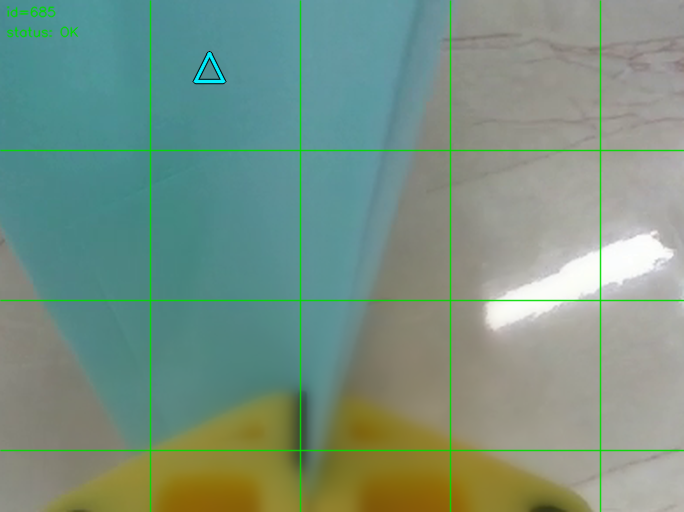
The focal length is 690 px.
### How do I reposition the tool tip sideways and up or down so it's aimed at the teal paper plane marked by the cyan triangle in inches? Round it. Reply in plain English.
1 in left and 2 in up to line up with the teal paper plane marked by the cyan triangle.

